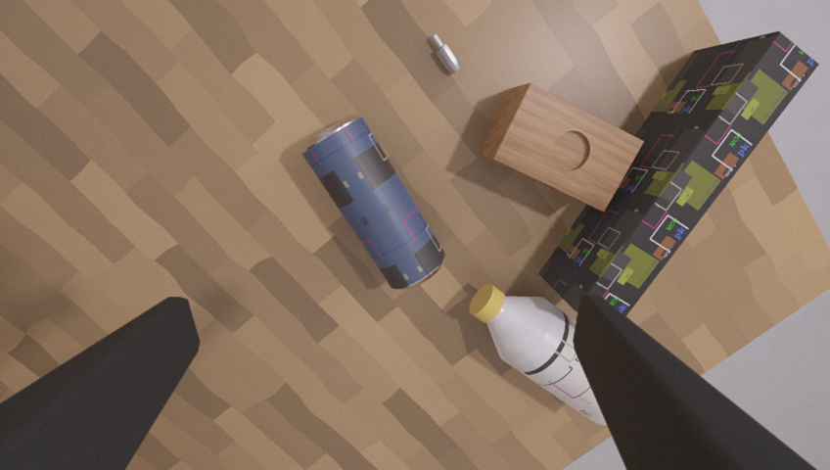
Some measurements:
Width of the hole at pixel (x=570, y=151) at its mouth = 28 millimetres
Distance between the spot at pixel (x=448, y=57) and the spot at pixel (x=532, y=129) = 87 millimetres
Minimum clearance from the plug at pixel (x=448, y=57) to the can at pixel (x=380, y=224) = 76 millimetres
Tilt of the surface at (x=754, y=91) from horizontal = 0 degrees
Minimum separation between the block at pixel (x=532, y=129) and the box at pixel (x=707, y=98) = 12 millimetres
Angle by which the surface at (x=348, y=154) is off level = 13 degrees
